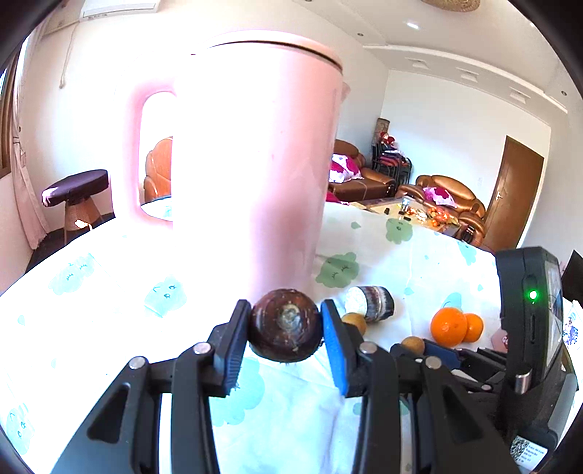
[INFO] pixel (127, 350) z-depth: 5.4 inches
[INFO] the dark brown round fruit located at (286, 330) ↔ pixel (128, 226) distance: 6.1 inches
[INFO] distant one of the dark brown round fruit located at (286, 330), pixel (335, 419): pixel (335, 419)
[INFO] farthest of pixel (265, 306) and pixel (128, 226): pixel (128, 226)
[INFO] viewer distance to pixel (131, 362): 2.4 inches
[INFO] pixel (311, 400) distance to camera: 5.4 inches
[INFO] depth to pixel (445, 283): 10.2 inches
